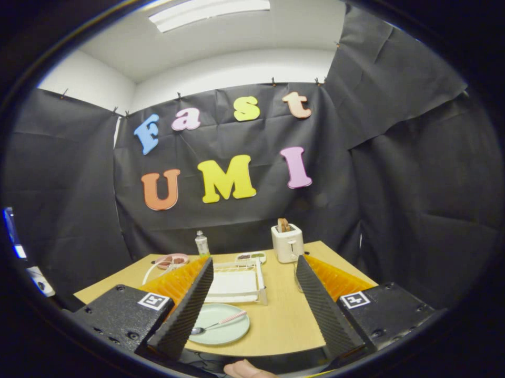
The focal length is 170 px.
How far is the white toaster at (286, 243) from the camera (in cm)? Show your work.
True size: about 12.9 cm
Endpoints: (273, 245), (303, 241)
Size in pixels = sqrt((303 - 273)^2 + (245 - 241)^2) = 30 px
Distance from the camera = focal length * true size / size in pixels = 170 * 12.9 / 30 = 73.1 cm
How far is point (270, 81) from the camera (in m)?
1.088
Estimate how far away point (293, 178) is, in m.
1.038
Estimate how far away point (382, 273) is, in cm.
68.1
